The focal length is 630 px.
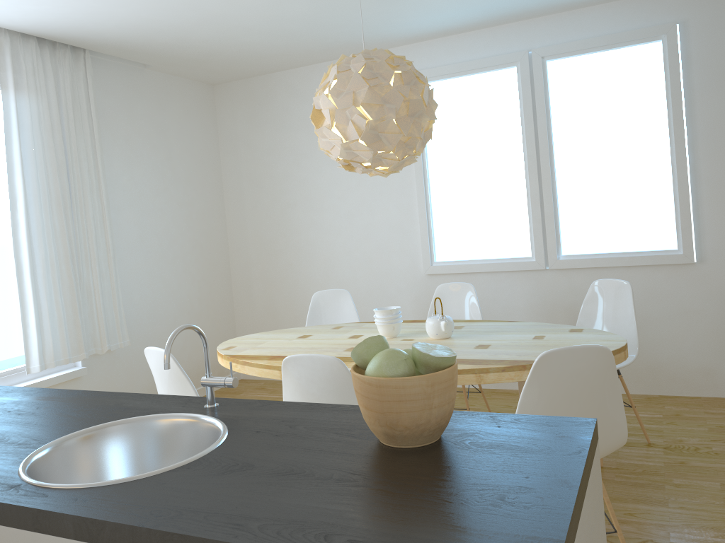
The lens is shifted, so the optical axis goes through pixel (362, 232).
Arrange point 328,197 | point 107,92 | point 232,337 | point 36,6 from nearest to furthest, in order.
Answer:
point 36,6 < point 107,92 < point 328,197 < point 232,337

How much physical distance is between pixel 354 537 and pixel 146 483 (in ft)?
1.44

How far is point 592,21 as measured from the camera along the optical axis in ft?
14.2

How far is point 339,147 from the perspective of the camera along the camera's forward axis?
3023 millimetres

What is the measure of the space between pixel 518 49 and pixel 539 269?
1.60m

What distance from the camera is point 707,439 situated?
345cm

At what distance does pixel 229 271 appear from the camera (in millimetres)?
5729

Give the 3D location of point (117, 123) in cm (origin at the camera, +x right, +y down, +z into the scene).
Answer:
(-182, -81, 464)

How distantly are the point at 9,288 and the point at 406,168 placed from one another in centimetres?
288

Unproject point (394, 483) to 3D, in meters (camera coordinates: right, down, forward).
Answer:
(0.05, 0.40, 1.00)

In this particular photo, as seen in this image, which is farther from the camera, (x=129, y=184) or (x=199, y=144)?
(x=199, y=144)

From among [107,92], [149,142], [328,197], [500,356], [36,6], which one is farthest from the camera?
[328,197]

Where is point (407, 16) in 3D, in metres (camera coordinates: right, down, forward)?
(0.30, -1.45, 4.20)

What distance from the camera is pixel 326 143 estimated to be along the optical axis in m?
3.08

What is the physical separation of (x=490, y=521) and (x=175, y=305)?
14.9 ft

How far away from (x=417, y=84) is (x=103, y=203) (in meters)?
2.57

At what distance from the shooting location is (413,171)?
494 centimetres

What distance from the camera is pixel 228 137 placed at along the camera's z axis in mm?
5672

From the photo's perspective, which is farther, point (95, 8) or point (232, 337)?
point (232, 337)

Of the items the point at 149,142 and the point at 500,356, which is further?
the point at 149,142

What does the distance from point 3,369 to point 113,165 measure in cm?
157

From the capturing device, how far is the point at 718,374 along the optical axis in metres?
4.12

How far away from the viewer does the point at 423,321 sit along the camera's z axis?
3782 mm
